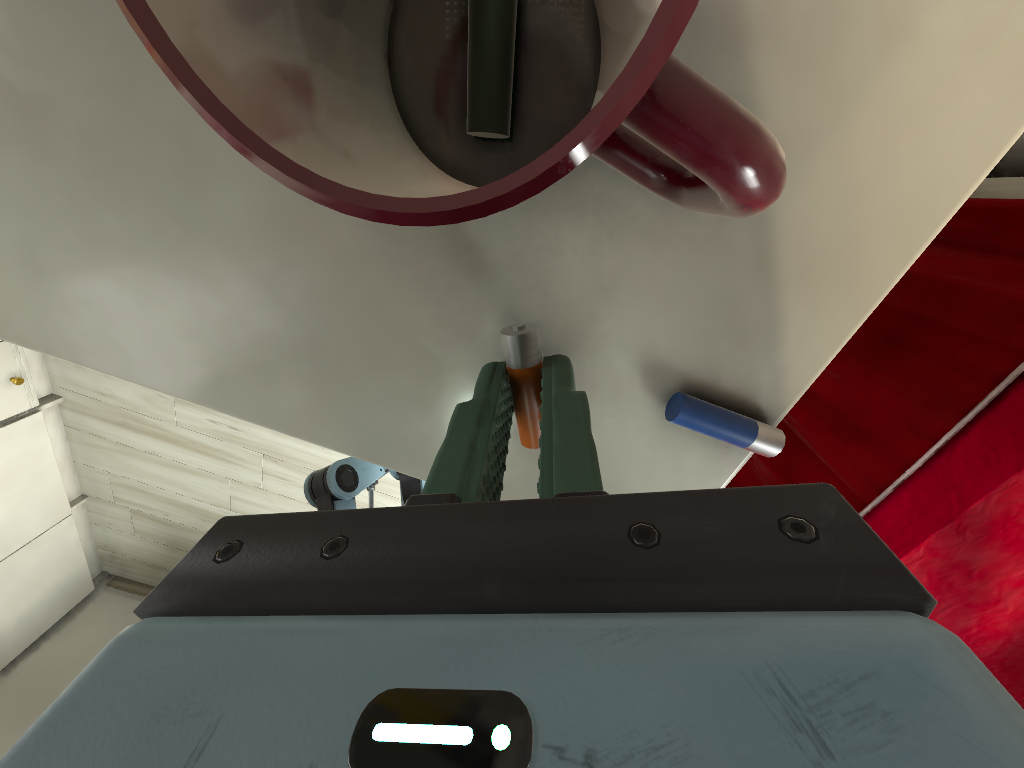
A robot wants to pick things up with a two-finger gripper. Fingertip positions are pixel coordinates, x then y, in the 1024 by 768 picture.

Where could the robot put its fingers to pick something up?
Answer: [[700, 448], [743, 385]]

